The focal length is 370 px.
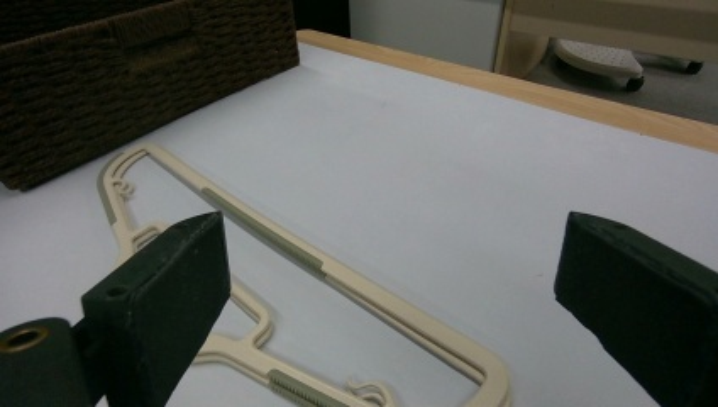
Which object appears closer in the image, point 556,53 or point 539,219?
point 539,219

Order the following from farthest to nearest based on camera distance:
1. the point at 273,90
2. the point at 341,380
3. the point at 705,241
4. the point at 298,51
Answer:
the point at 298,51 > the point at 273,90 > the point at 705,241 > the point at 341,380

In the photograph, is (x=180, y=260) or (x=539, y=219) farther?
(x=539, y=219)

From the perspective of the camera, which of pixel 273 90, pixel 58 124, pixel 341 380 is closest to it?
pixel 341 380

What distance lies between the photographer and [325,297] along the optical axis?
9.92 inches

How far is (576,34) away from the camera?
126.9 cm

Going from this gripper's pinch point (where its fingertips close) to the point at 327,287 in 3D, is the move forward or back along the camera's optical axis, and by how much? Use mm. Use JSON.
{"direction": "forward", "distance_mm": 146}

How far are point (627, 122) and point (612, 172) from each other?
0.421ft

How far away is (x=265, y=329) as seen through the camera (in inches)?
9.27

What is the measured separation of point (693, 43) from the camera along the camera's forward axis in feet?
3.60

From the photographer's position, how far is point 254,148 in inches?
15.48

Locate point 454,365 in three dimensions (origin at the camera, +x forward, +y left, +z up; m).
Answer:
(0.211, -0.056, -0.094)

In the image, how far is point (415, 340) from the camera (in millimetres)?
225

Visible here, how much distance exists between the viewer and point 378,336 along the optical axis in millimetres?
229

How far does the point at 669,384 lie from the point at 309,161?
328 mm

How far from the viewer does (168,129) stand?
1.429 feet

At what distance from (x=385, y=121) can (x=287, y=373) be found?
0.29m

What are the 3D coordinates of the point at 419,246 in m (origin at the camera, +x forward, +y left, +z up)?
(0.279, -0.046, -0.033)

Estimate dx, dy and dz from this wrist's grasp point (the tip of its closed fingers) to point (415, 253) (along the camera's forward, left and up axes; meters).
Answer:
(0.161, -0.034, -0.031)

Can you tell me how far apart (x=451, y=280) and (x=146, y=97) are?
1.241ft

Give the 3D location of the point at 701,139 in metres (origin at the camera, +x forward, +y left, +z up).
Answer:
(0.373, -0.350, 0.064)

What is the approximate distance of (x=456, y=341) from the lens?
0.726 feet

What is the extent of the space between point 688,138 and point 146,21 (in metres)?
0.57

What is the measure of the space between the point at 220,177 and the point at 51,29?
40.2 cm

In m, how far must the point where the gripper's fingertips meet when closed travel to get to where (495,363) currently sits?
0.15

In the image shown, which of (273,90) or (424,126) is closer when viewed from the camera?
(424,126)

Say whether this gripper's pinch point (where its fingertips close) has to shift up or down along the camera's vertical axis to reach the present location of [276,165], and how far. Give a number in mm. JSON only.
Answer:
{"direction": "up", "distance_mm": 44}
